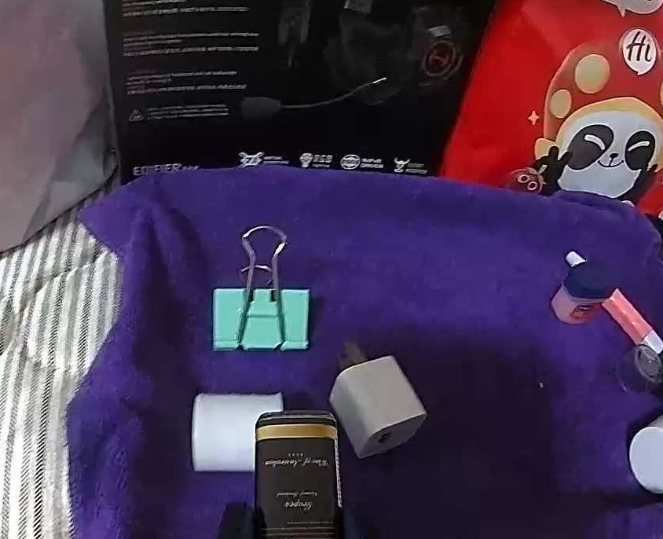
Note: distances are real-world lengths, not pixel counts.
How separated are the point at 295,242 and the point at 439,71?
5.43 inches

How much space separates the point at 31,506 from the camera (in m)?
0.146

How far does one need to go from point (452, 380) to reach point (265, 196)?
0.132 m

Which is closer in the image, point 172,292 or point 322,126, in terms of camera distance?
point 172,292

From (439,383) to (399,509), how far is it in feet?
0.215

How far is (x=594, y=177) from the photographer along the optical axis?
0.320 metres

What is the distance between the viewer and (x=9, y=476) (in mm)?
153

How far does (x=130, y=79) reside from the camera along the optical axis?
0.233 m

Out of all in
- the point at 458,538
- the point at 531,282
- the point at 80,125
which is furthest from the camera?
the point at 531,282

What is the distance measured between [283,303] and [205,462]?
8.0 centimetres

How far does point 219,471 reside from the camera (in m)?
0.164

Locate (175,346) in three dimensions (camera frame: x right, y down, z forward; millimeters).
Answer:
(-65, 30, 192)

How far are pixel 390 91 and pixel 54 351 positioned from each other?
23.2 centimetres

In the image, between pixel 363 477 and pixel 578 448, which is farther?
pixel 578 448

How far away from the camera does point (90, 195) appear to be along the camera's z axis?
28.1 centimetres

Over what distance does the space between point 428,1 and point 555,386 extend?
0.716ft

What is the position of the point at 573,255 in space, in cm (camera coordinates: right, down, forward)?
(16.3, -1.7, 30.0)

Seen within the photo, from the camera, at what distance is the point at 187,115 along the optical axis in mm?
259

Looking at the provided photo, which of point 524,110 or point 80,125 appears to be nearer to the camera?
point 80,125

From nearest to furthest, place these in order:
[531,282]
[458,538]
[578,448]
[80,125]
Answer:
[458,538] < [578,448] < [80,125] < [531,282]

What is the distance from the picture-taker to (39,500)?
14.9cm

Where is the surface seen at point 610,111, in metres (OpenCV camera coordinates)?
(0.189, -0.120, 0.282)

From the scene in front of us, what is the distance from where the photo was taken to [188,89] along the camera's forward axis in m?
0.248
